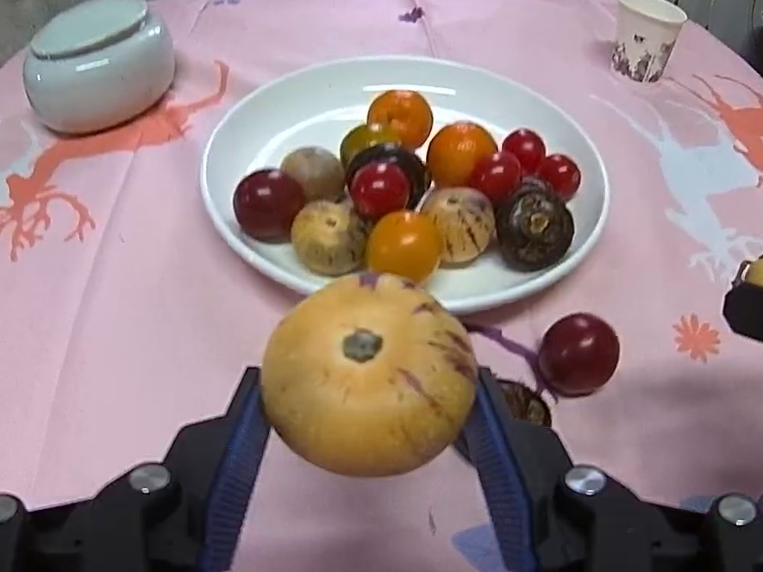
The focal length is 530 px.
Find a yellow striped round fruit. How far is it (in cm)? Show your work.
Pixel: (367, 374)
Opposite edges: (295, 452), (442, 306)
Size in the image = sqrt((442 - 295)**2 + (452 - 306)**2) = 207 px
Physical size ~ 4.3 cm
Distance = focal length * physical size / size in the image = 530 * 4.3 / 207 = 11.0 cm
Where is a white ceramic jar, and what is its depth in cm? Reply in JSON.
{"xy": [99, 63], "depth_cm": 36.0}
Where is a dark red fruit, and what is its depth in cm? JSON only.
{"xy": [578, 355], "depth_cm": 22.7}
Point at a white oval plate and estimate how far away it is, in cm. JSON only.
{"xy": [310, 106], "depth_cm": 39.1}
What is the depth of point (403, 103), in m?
0.341
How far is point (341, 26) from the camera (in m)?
0.514
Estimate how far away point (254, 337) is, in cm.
26.6
